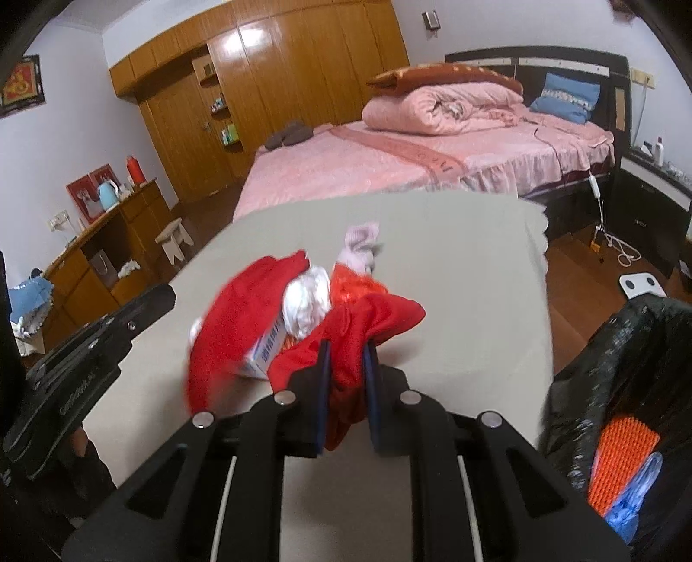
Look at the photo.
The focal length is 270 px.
Q1. Estimate how far from the lens the point at (356, 221) is. Reply in plain English.
A1. Its depth is about 39.1 centimetres.

Q2. So how far away from us is the red cloth at (372, 316) in this picture? Reply in plain English.
A2. The depth is 11.9 centimetres.

Q3. In this picture, how far from the camera is the point at (414, 125)? Reply in plain English.
A3. Looks like 93.6 centimetres.

Q4. Do you think the point at (411, 183) or the point at (524, 328) is closer to the camera? Reply in plain English.
A4. The point at (524, 328) is in front.

